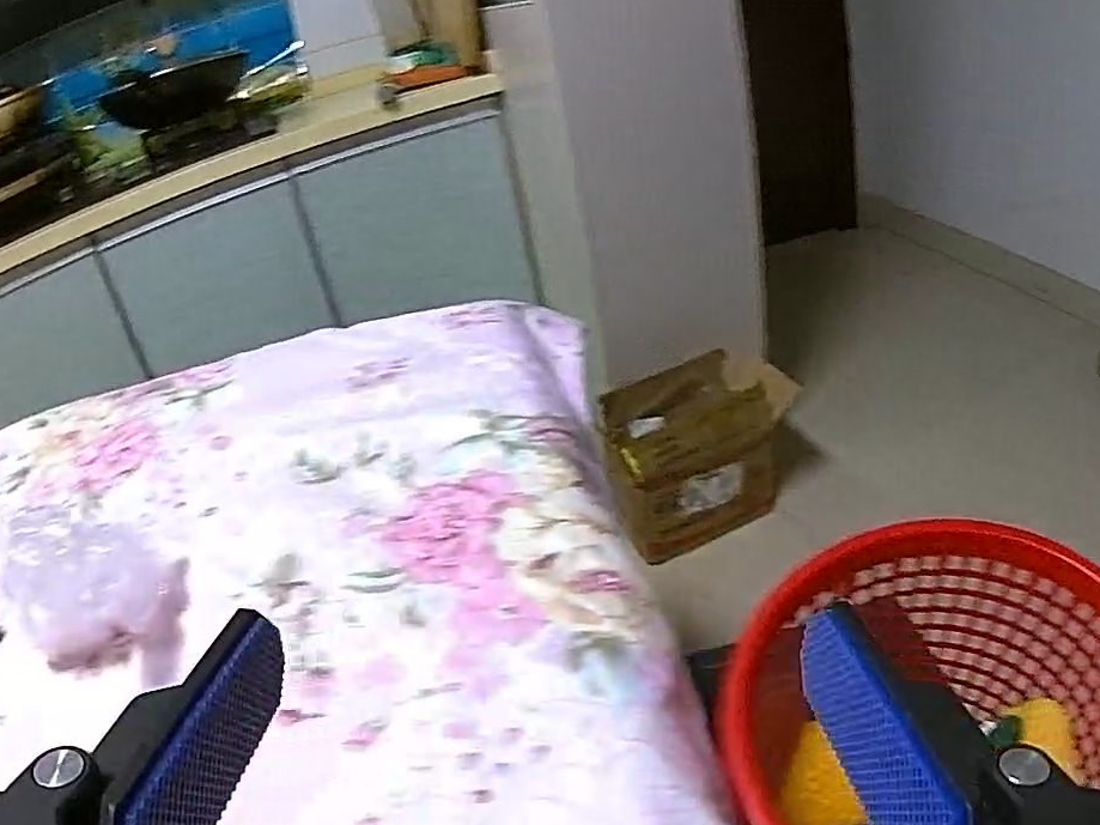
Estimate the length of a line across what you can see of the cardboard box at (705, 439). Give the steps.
Physical size ≈ 29.5 cm
Edge pixels: (677, 366), (739, 525)
Size in the image = √((739 - 677)² + (525 - 366)²) = 171 px
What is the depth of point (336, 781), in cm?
24.5
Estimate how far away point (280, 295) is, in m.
1.21
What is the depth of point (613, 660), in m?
0.27
